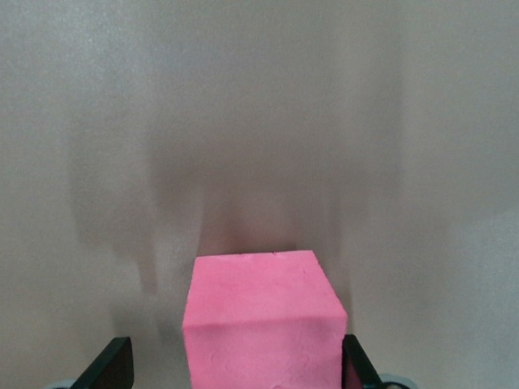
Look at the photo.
How far away from the viewer does the pink block at column 265, row 325 sit? I need it in inches.
4.8 inches
The gripper should point straight at the pink block at column 265, row 325. How far must it move in each in-plane direction? I need it in inches.
0.5 inches to the right, 1.0 inches up
